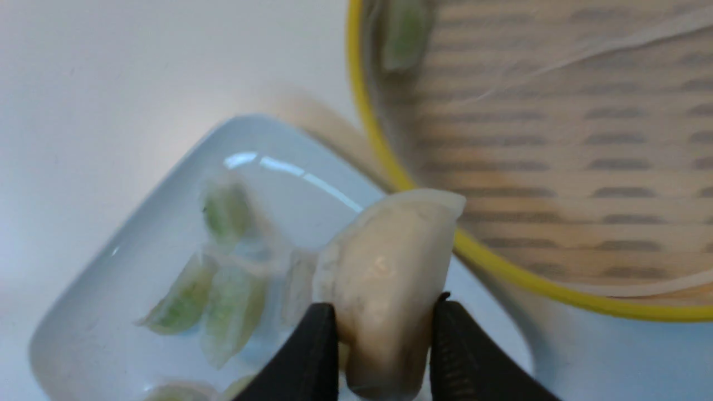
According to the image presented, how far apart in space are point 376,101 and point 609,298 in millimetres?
165

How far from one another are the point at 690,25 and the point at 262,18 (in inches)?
10.21

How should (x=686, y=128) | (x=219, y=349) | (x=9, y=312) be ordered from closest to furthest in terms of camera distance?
1. (x=686, y=128)
2. (x=219, y=349)
3. (x=9, y=312)

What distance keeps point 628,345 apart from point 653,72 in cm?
15.1

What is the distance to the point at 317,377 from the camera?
0.09 m

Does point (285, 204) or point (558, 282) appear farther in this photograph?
point (285, 204)

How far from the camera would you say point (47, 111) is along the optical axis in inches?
14.47

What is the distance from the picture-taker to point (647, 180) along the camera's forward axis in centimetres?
26.8

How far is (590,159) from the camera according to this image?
0.27 m

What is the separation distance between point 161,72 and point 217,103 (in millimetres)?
49

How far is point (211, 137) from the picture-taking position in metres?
0.34

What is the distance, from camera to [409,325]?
0.11 m

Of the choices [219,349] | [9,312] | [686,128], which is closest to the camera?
[686,128]

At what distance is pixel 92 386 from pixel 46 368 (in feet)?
0.12

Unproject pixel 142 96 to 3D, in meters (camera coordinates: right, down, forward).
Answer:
(-0.158, -0.079, 0.356)

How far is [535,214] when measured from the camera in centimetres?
27.8

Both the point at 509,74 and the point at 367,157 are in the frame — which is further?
the point at 367,157

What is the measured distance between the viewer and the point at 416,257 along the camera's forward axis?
0.11 meters

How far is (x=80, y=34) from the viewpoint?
371mm

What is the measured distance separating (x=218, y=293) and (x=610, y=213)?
0.23 metres

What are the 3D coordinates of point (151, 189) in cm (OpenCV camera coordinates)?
(-14.5, -1.4, 34.2)

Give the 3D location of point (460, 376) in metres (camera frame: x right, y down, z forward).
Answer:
(0.016, 0.029, 0.087)

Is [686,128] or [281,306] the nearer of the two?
[686,128]
